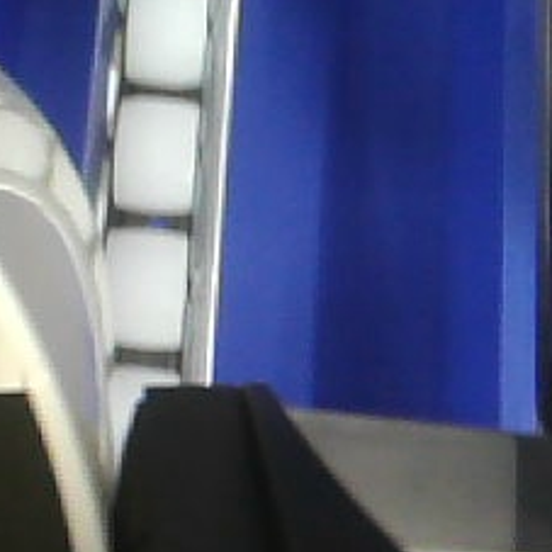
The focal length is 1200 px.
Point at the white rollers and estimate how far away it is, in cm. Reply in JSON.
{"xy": [164, 42], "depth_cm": 33.6}
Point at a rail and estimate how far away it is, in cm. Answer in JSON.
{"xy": [468, 492], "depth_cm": 33.2}
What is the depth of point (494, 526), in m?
0.33
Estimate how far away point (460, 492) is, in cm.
33.2
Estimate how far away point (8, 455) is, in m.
0.10
